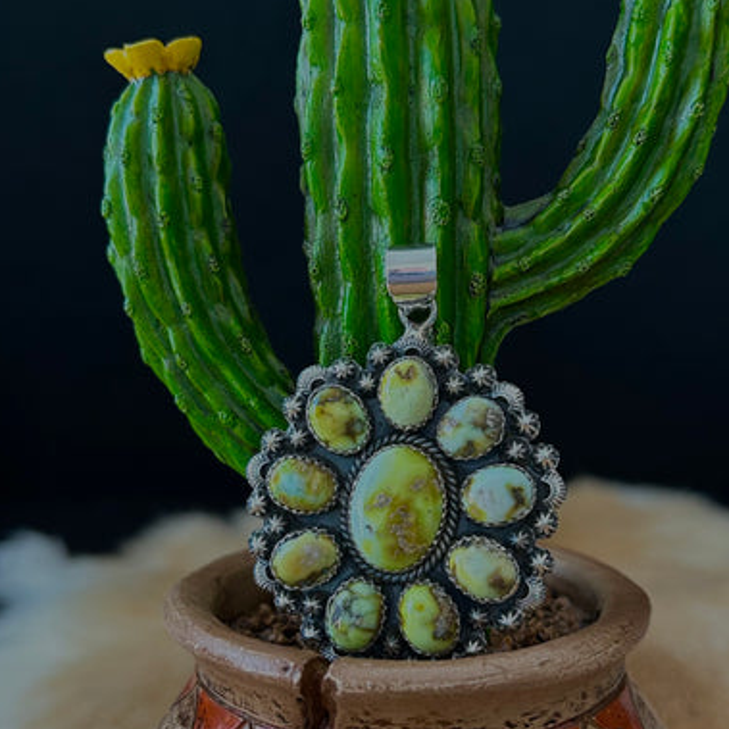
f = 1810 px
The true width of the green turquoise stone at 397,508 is 1.7 cm.
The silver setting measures 5.8 cm across.
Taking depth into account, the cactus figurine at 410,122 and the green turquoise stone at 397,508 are 7.4 cm apart.
